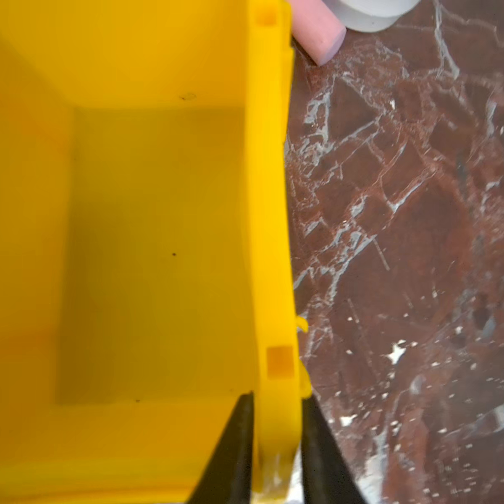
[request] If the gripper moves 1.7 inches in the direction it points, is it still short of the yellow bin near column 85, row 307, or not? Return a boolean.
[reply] true
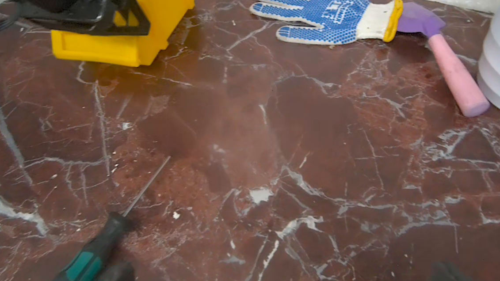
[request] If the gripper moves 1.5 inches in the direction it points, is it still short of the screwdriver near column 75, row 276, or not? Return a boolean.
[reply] true
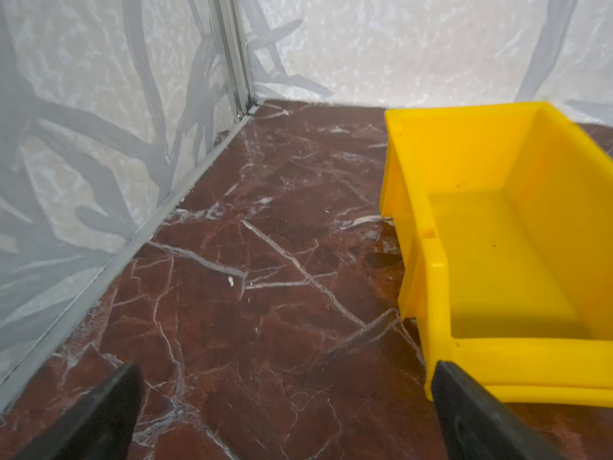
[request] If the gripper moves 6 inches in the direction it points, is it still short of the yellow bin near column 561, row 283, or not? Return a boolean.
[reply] false
